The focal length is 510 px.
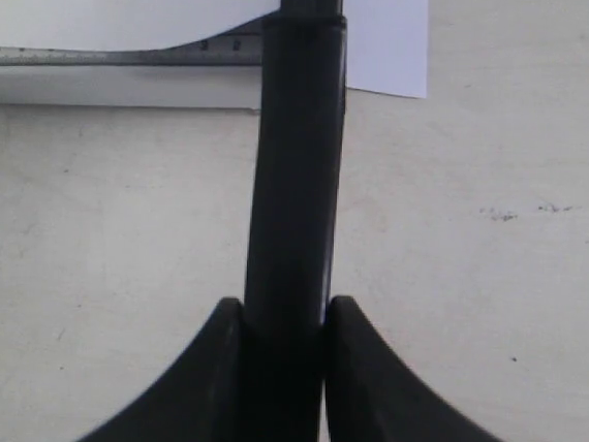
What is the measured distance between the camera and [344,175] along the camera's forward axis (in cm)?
17.8

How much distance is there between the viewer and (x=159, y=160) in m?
0.188

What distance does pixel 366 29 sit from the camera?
182 millimetres

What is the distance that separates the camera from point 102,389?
183mm

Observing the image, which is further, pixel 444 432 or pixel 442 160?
pixel 442 160

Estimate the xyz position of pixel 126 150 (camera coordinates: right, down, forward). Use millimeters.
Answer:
(-63, -27, 190)

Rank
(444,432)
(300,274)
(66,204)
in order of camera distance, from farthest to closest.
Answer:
(66,204) > (300,274) > (444,432)

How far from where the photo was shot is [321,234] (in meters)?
0.109

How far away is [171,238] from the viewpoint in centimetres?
18.5

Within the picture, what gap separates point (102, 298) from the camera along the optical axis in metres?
0.186

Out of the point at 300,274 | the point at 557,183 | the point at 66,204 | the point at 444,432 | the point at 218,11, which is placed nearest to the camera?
the point at 444,432

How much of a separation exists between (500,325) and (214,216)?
102 mm

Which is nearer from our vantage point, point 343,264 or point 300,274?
point 300,274

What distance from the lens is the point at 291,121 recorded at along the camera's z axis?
0.111 m

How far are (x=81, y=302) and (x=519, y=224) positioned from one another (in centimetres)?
15.4

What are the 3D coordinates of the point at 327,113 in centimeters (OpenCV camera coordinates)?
(0.7, -2.4, 11.2)

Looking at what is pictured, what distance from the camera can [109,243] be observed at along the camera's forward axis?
7.38 inches

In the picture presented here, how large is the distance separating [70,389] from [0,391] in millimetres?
27

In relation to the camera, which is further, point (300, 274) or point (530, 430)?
point (530, 430)

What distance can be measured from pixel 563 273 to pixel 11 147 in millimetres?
202

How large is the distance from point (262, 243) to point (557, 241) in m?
0.108

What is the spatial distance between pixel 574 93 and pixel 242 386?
14.3cm

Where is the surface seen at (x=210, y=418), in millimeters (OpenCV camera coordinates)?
(-12, 28, 76)
